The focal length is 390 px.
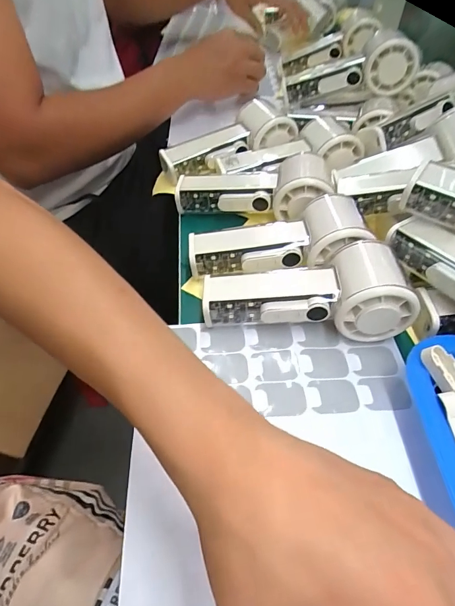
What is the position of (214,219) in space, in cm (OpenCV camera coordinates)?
(-1.3, -8.6, 39.3)

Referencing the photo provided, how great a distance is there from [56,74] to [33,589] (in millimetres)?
535

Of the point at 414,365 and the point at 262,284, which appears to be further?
the point at 262,284

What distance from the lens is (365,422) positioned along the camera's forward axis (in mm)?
256

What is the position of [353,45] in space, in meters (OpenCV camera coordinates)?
(0.184, -0.377, 0.565)

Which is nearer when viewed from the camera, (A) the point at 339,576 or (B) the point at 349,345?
(A) the point at 339,576

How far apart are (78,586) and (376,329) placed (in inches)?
11.01

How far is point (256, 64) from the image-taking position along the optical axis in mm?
503

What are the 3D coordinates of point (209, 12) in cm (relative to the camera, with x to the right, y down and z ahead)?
(-3.8, -61.2, 81.2)

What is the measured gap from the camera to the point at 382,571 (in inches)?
4.69

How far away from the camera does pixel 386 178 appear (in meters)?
0.355

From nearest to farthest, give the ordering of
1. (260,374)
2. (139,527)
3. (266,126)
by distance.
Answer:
1. (139,527)
2. (260,374)
3. (266,126)

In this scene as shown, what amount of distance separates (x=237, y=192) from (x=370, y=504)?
0.296 meters

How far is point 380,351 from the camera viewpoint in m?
0.292

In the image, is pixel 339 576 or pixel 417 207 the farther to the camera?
pixel 417 207

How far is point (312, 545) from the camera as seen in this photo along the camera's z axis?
0.124 m

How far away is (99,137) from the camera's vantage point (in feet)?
1.379

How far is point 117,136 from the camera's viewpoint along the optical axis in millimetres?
437

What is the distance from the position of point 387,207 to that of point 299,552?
297mm

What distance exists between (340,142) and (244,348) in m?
0.244

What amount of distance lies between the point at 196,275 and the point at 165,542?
7.76 inches

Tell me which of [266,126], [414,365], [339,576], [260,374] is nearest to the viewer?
[339,576]

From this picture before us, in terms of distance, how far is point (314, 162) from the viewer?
1.243 ft
